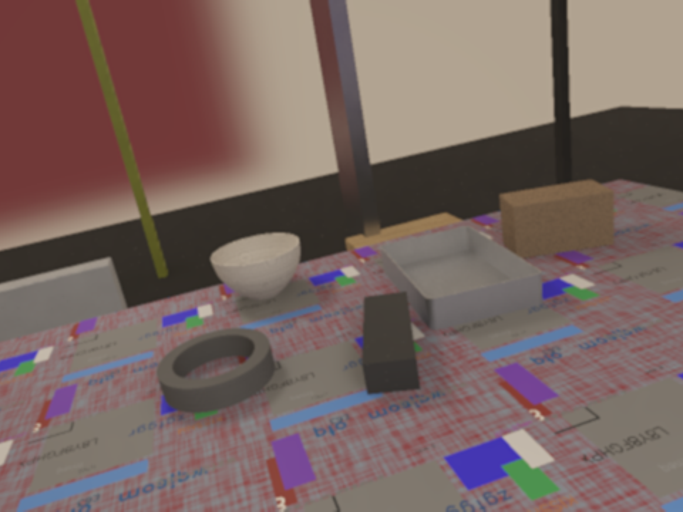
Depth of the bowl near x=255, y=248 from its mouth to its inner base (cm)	5.3 centimeters
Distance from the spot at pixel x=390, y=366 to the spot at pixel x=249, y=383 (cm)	12.2 centimeters
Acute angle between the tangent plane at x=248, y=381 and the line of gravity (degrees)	1 deg
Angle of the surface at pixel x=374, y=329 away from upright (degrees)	90 deg
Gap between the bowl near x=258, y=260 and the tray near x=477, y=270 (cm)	9.7 centimeters
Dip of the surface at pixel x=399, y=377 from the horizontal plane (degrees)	90 deg
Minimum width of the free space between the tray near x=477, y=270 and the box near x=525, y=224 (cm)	3.0 centimeters
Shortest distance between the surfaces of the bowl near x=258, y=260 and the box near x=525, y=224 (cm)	24.9 centimeters
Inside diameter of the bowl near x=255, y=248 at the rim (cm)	10.5 centimeters
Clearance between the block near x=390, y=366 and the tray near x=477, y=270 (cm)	0.9 centimeters
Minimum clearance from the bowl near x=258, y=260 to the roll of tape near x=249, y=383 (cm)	8.7 centimeters
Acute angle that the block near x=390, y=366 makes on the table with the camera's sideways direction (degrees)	87 deg
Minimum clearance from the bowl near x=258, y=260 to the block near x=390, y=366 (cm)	12.0 centimeters
